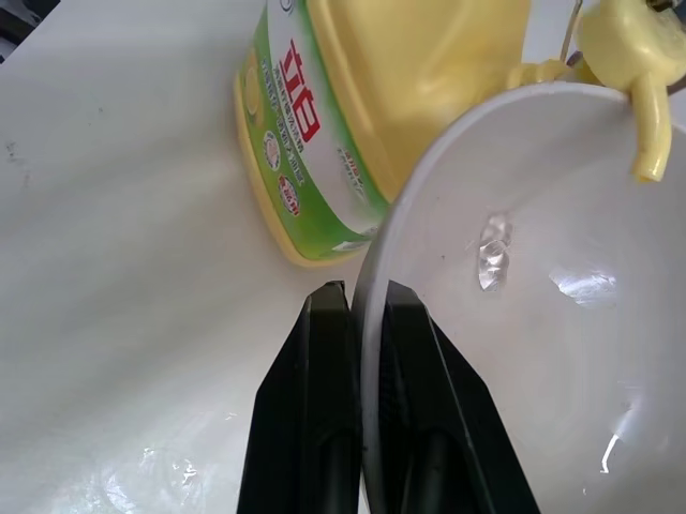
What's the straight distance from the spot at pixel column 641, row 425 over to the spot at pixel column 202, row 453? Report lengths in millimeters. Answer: 213 millimeters
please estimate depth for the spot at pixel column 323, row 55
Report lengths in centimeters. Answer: 17.3 centimeters
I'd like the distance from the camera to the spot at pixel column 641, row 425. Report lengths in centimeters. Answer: 14.2 centimeters
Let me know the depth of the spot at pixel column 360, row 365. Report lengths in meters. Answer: 0.073 meters
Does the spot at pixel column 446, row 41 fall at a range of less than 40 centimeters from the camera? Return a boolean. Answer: true
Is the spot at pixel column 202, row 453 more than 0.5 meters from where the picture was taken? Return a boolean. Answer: false
